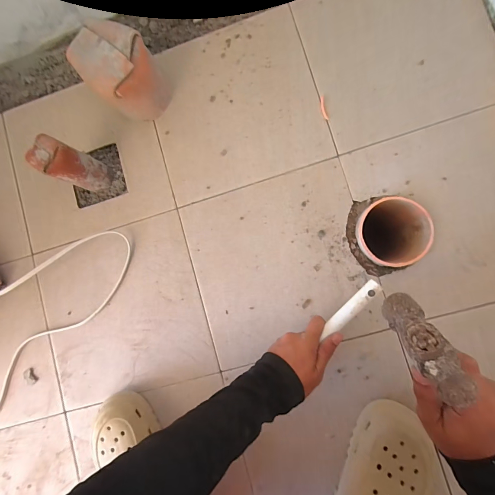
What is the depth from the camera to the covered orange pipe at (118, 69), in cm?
48.8
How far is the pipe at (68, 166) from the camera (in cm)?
48.9
